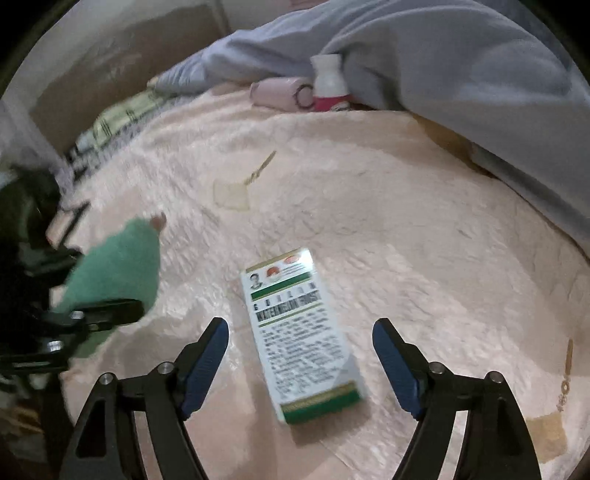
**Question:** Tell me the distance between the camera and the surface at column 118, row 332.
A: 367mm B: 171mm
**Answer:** B: 171mm

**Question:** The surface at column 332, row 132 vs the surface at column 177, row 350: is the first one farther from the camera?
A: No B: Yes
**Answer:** B: Yes

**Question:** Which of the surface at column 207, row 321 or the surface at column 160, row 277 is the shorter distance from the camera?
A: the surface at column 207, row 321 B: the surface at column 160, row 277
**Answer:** A: the surface at column 207, row 321

